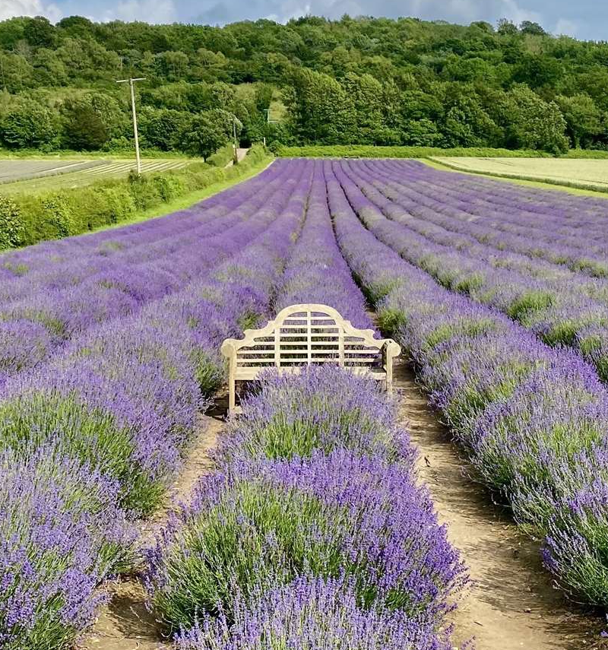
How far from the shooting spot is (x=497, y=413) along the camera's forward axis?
4383 millimetres

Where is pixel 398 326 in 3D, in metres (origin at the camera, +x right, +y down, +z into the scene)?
(1.10, 0.02, 7.99)

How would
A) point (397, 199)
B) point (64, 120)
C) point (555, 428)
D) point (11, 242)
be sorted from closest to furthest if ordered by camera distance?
point (555, 428) → point (11, 242) → point (397, 199) → point (64, 120)

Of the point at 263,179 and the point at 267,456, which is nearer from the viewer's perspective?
the point at 267,456

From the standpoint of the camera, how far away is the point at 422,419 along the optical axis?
5.85 meters

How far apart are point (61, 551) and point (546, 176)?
42.4 metres

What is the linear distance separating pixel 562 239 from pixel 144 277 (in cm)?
993

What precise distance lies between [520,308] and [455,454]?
3831 mm

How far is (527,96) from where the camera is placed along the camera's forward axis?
69.1 meters

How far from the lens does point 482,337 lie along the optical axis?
6.22 meters

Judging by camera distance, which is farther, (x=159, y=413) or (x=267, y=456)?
(x=159, y=413)

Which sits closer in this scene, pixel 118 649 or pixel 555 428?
pixel 118 649

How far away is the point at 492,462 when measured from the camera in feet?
13.6

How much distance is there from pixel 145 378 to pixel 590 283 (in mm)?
6734

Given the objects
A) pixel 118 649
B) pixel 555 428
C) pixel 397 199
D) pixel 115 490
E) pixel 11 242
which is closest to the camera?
pixel 118 649

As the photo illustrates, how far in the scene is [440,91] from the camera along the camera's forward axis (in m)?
70.9

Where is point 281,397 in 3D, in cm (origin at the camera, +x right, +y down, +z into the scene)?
(-13, 43, 410)

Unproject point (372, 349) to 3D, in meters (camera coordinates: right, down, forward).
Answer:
(0.57, 0.21, 5.76)

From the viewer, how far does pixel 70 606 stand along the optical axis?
2451mm

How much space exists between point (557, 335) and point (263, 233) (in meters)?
9.80

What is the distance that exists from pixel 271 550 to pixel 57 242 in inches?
533

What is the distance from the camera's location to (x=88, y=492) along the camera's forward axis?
307 centimetres

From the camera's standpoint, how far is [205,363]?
19.3 feet
